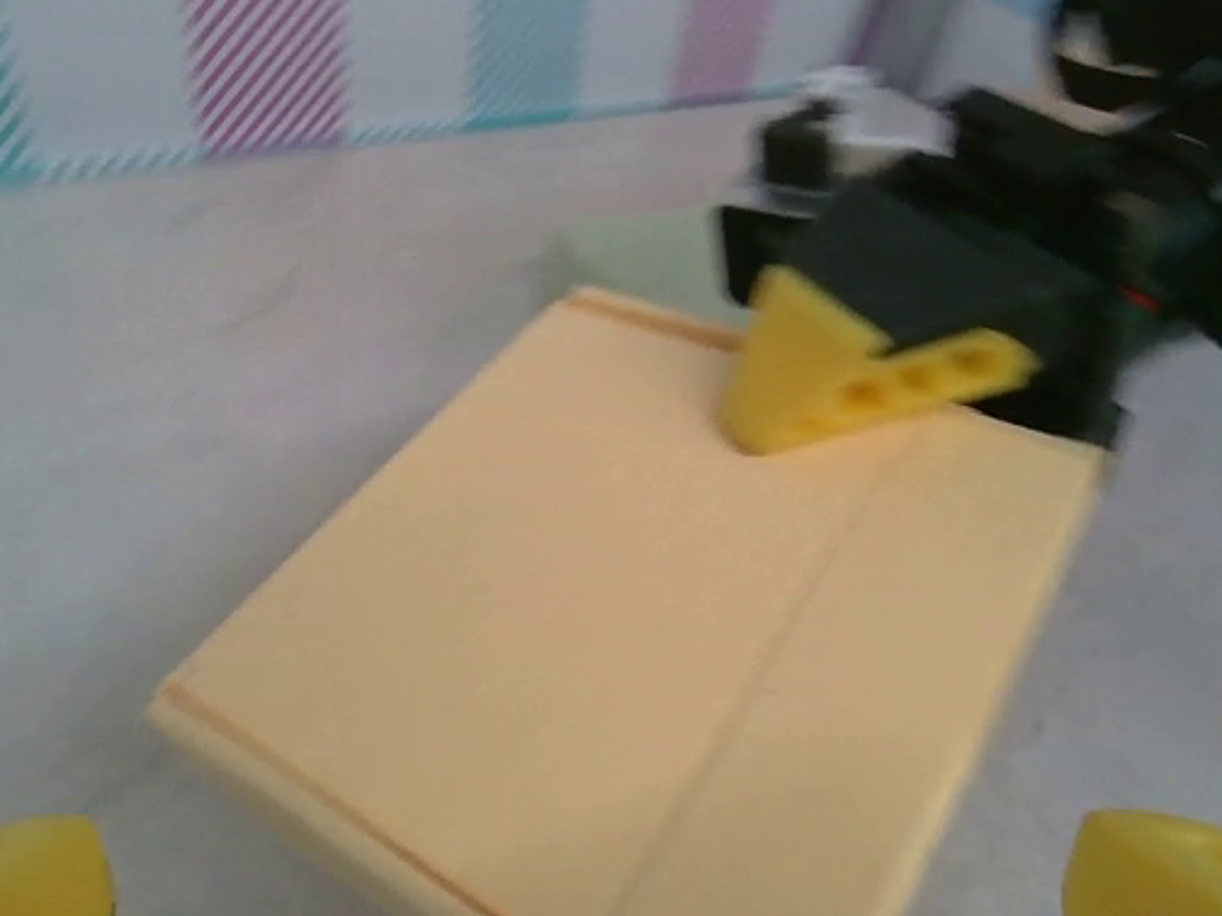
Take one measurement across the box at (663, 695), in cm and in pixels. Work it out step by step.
Real size ≈ 13.8 cm
Edge pixels: (316, 533), (943, 827)
Size in pixels = √((943 − 316)² + (827 − 533)²) = 693 px
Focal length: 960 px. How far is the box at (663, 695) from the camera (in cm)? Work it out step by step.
Distance from the camera = focal length × real size / size in pixels = 960 × 13.8 / 693 = 19.1 cm
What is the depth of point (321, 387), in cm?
39.2
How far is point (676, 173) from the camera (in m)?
0.603
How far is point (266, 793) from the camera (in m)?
0.173
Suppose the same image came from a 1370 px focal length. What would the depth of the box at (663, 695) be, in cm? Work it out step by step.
Distance from the camera = focal length × real size / size in pixels = 1370 × 13.8 / 693 = 27.3 cm
